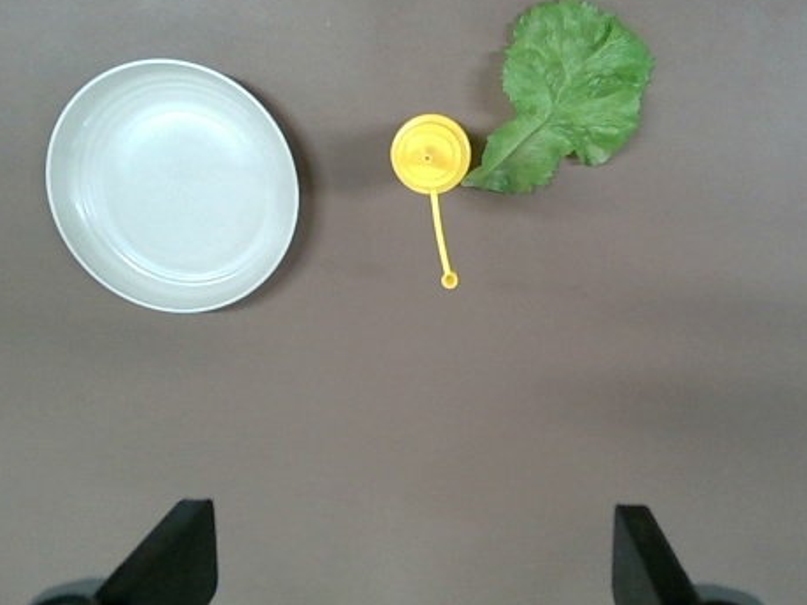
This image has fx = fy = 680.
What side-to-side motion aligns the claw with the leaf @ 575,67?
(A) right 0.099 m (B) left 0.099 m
A
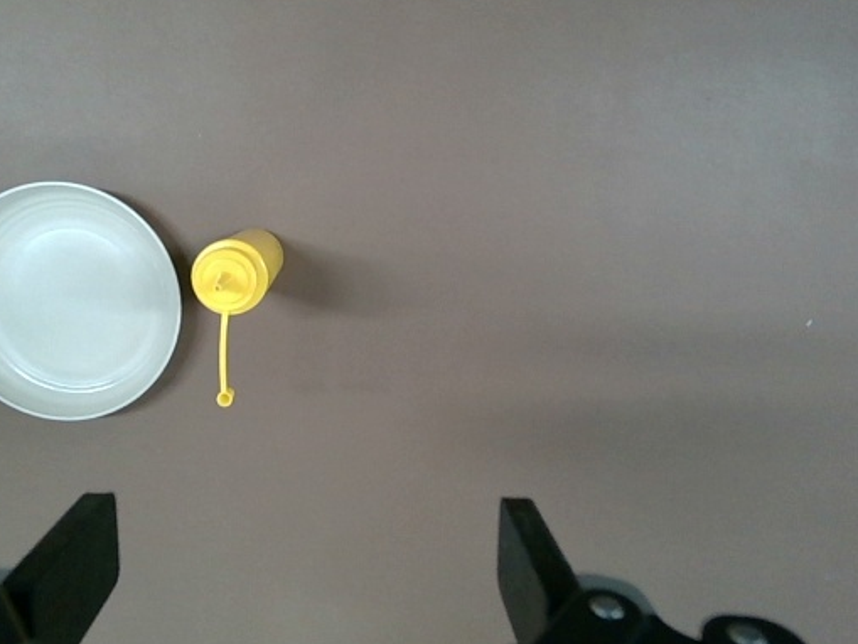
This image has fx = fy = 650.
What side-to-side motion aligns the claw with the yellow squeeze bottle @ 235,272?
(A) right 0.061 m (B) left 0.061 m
B
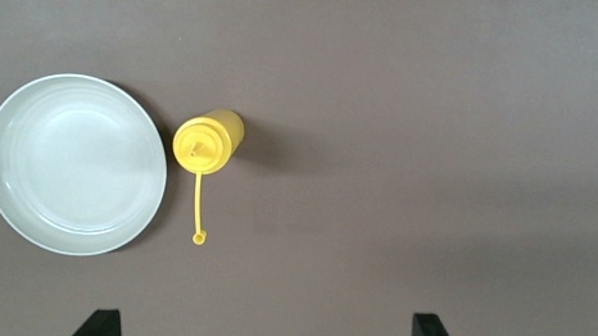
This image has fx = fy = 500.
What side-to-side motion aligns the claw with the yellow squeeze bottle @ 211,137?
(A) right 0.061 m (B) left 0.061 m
B
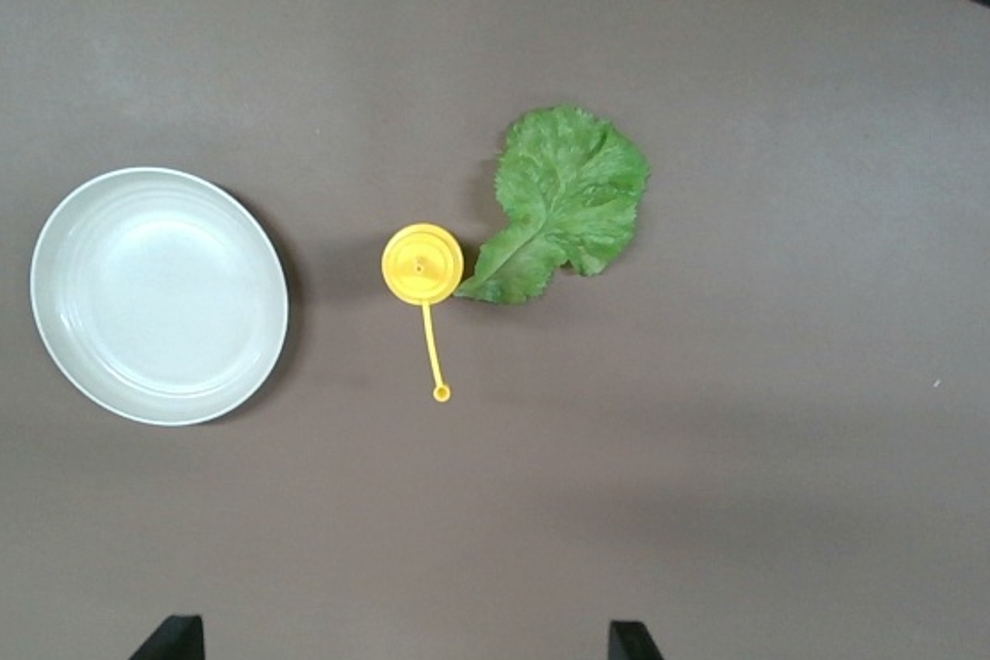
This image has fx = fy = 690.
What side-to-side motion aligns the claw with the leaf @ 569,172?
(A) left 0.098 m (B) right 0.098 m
B
